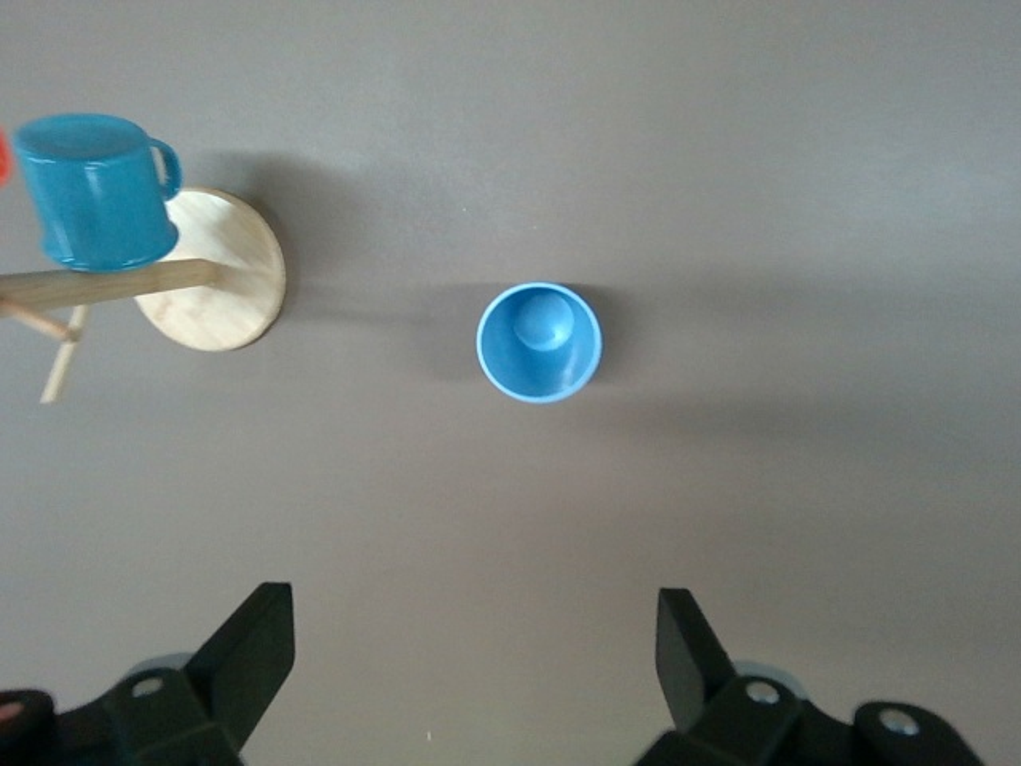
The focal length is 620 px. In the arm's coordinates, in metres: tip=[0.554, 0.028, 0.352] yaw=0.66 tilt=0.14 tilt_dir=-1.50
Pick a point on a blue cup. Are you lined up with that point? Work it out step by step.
Blue cup: pixel (98, 190)
Where the gripper would land: (536, 377)
Error right in the picture ≈ -0.237 m
Error up in the picture ≈ 0.138 m
Picture right, in the arm's axes = (cos(yaw), sin(yaw)) = (cos(0.66), sin(0.66)) = (0.790, 0.613)
Picture up, in the arm's axes = (-sin(yaw), cos(yaw)) = (-0.613, 0.790)
Move = error right · picture right + error up · picture up = -0.237 · (0.790, 0.613) + 0.138 · (-0.613, 0.790) = (-0.272, -0.036) m
Goal = tip + move = (0.554, 0.028) + (-0.272, -0.036) = (0.282, -0.008) m
Distance to move = √((-0.272)² + (-0.036)²) = 0.274 m
Lined up (within 0.02 m)? 0.274 ≥ 0.02, so no
